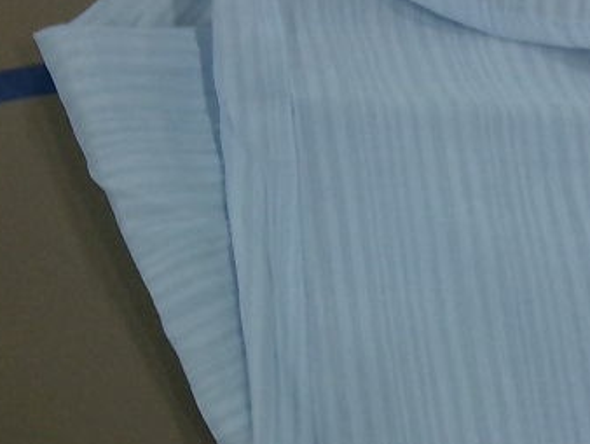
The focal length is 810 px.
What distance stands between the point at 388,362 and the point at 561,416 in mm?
46

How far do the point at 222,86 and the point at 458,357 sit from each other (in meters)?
0.097

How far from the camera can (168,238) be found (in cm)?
21.4

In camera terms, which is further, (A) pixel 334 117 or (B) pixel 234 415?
(A) pixel 334 117

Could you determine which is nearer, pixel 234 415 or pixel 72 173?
pixel 234 415

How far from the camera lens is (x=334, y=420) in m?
0.200

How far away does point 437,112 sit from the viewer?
225 millimetres

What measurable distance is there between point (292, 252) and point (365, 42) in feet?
0.215

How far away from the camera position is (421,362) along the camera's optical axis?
0.205 metres

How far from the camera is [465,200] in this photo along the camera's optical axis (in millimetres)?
217

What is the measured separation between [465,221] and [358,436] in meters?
0.063

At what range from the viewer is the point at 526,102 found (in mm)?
226

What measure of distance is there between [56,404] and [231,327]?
0.046 meters

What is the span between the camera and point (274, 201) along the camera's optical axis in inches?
8.56

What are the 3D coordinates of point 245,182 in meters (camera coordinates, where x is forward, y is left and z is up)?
(0.219, 0.013, 0.010)

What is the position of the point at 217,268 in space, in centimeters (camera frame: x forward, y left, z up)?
(21.3, 2.0, -1.2)

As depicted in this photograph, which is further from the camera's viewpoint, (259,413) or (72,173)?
(72,173)

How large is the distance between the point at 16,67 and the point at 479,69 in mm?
130

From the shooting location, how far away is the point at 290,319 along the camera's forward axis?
209 millimetres

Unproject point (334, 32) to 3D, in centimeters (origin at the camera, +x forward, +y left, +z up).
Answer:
(23.3, -1.1, 5.4)

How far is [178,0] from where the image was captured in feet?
0.781
